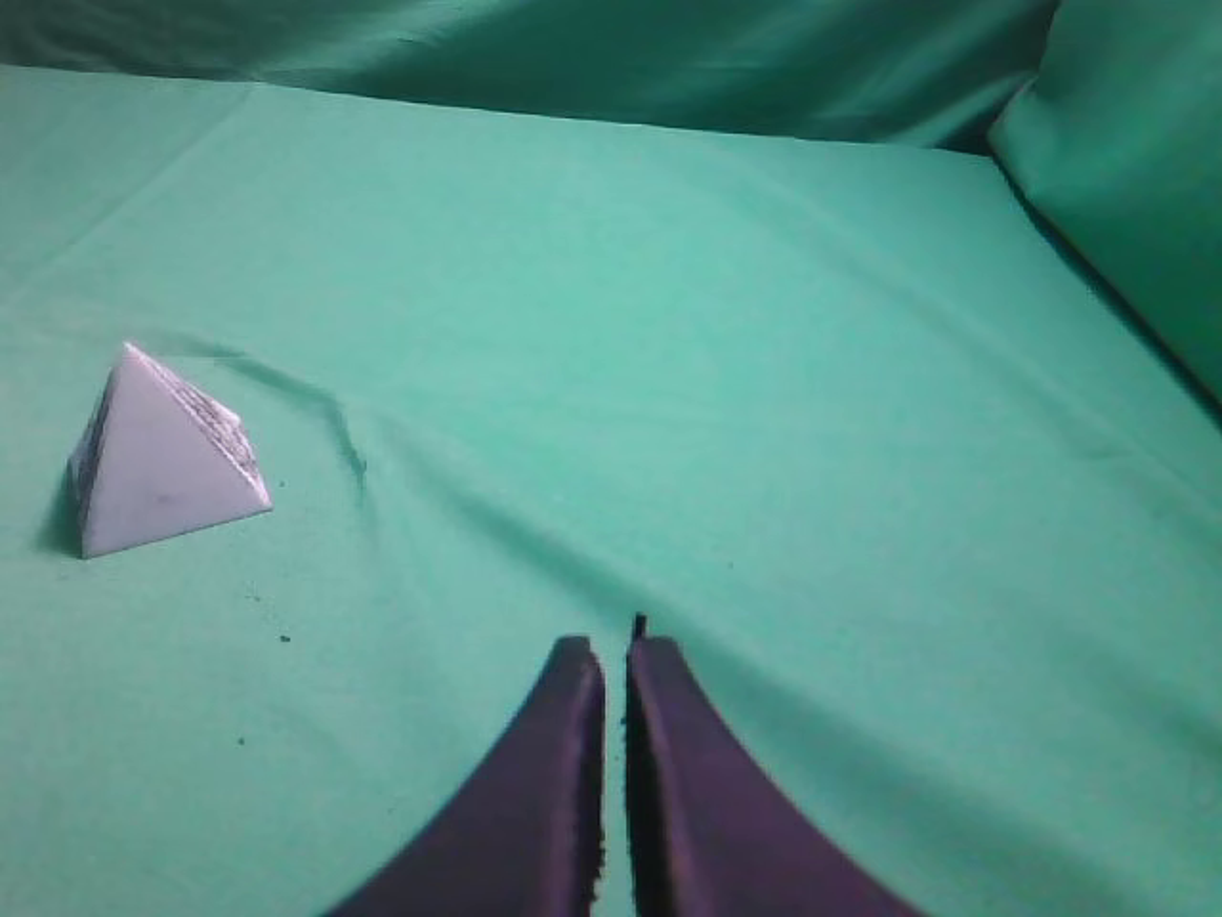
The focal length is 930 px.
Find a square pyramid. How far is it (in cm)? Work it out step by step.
Pixel: (163, 467)
Edge pixels: (127, 342), (178, 534)
Size in pixels = √((178 − 127)² + (534 − 342)²) = 199 px
Real size ≈ 6.4 cm
Distance = focal length × real size / size in pixels = 930 × 6.4 / 199 = 29.9 cm
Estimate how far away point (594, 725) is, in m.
0.09
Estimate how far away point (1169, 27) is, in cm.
47.0
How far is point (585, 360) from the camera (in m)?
0.41
